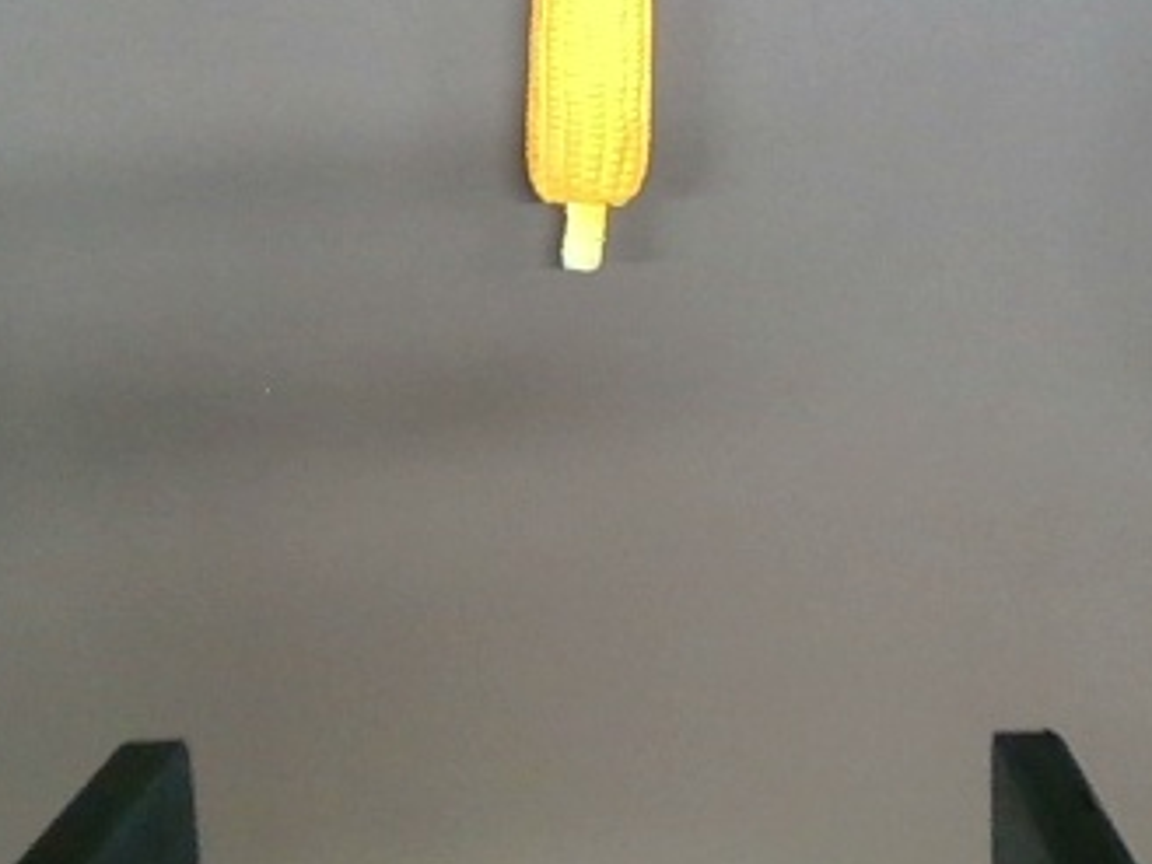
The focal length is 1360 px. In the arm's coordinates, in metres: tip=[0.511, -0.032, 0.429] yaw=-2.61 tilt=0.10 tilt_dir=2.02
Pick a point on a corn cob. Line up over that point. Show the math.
Corn cob: pixel (590, 5)
Spot straight below the gripper: (661, 182)
Offset right in the picture ≈ -0.026 m
Offset up in the picture ≈ 0.077 m
Picture right, in the arm's axes = (cos(yaw), sin(yaw)) = (cos(-2.61), sin(-2.61)) = (-0.862, -0.507)
Picture up, in the arm's axes = (-sin(yaw), cos(yaw)) = (0.507, -0.862)
Move = offset right × picture right + offset up × picture up = -0.026 × (-0.862, -0.507) + 0.077 × (0.507, -0.862) = (0.061, -0.053) m
Target = tip + move = (0.511, -0.032) + (0.061, -0.053) = (0.572, -0.085) m
Length of the move = √(0.061² + (-0.053)²) = 0.081 m
Lined up to begin with (within 0.02 m)? 0.081 ≥ 0.02, so no
